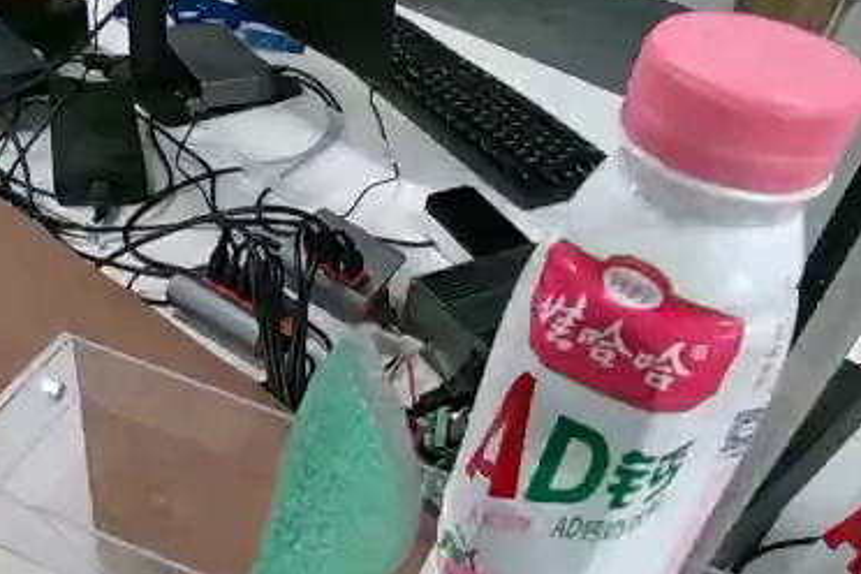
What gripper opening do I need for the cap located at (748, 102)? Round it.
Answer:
4 centimeters.
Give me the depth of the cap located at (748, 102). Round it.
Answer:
15 centimeters.
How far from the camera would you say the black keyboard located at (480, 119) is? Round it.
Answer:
95 centimeters.
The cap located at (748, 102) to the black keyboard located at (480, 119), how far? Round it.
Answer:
84 centimeters.
